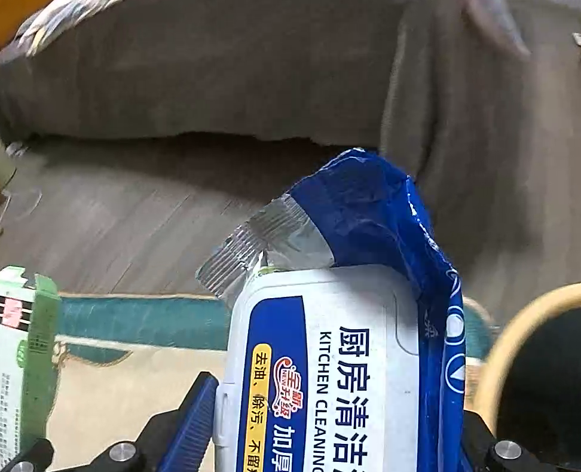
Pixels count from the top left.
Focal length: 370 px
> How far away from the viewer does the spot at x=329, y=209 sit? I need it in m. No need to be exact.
Estimated at 0.11 metres.
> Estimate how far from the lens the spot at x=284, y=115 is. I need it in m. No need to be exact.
That's 0.63 metres.
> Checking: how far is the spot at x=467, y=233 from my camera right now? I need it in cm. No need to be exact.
The depth is 62 centimetres.
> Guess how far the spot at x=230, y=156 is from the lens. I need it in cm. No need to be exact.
90 centimetres.
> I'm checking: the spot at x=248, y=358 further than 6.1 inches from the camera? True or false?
False.
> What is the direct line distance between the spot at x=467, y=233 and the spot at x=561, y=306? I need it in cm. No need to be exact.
Straight line: 40 centimetres.
